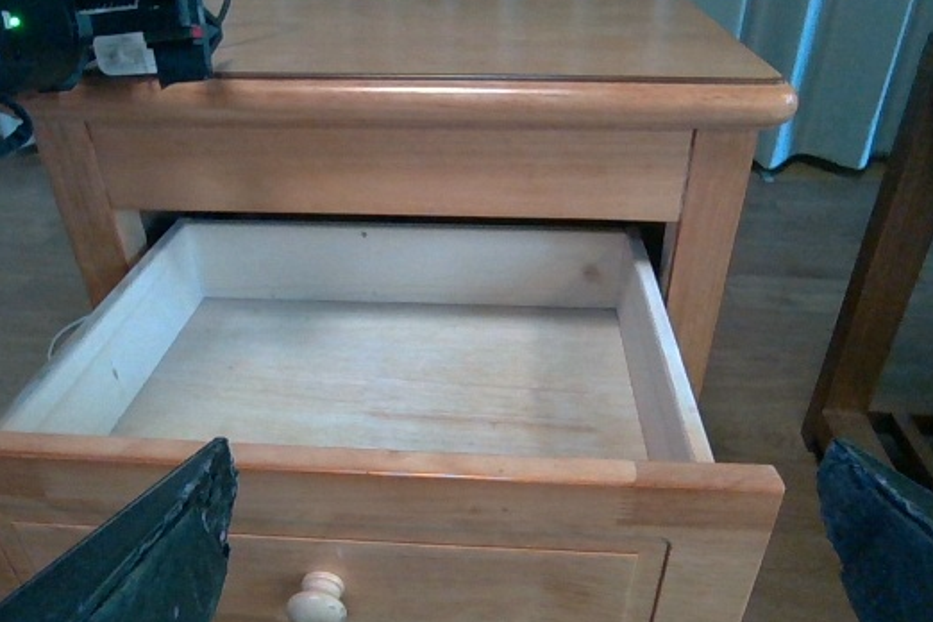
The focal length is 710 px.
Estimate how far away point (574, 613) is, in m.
0.311
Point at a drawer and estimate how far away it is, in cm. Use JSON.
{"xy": [403, 369], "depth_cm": 49.2}
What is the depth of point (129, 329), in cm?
45.8
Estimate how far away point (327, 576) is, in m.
0.306
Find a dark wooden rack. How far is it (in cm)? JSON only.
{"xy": [892, 254], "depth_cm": 68.9}
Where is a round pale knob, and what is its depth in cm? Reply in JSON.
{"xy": [315, 599], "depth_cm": 29.5}
